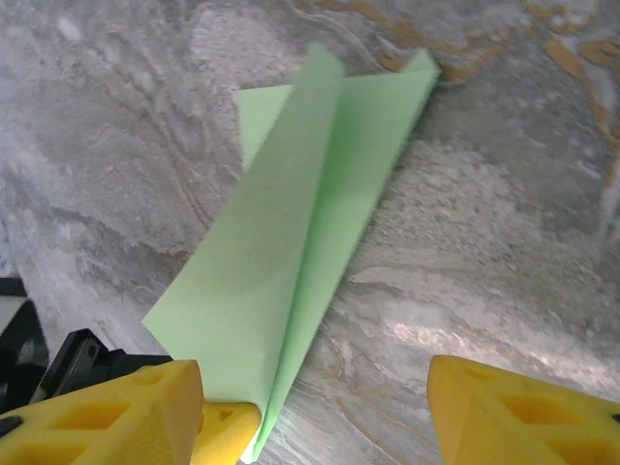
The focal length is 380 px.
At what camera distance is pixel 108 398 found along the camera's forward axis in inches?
2.80

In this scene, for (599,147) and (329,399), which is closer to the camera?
(599,147)

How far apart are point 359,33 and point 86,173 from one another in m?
0.255

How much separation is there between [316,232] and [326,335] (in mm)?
46

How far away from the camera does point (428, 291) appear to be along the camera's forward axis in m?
0.122

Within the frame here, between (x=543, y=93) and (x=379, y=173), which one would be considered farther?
(x=379, y=173)

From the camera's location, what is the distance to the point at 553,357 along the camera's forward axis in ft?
0.336

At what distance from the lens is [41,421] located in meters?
0.063

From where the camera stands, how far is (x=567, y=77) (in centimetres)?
8.4

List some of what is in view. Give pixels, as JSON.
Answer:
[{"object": "plane", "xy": [291, 223]}]

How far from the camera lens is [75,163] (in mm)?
298

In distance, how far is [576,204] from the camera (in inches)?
3.53

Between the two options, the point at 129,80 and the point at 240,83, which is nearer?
the point at 240,83

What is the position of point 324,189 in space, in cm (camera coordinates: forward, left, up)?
(13.8, -0.5, 1.6)

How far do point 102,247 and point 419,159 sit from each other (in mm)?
285

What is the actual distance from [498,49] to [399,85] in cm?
2.7

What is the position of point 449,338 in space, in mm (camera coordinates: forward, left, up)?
(122, -45, -34)

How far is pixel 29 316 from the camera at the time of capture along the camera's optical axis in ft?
0.464
